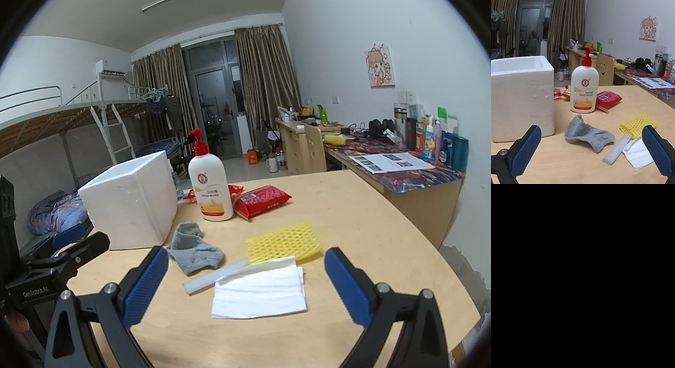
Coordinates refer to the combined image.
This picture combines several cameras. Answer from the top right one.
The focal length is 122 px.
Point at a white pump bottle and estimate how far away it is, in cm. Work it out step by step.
Position in the image: (584, 87)
Edges: (570, 79), (598, 81)
Size in the image = sqrt((598 - 570)^2 + (81 - 79)^2) = 28 px
True size: about 7.9 cm
Distance from the camera = focal length * true size / size in the image = 122 * 7.9 / 28 = 34.4 cm
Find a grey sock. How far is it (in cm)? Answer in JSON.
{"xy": [588, 134], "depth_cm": 27.5}
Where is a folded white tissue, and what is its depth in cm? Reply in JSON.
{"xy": [639, 152], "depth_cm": 23.6}
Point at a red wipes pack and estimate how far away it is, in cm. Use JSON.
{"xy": [607, 99], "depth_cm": 40.6}
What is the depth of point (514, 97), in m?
0.190
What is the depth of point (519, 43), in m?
2.992
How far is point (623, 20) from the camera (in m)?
1.670
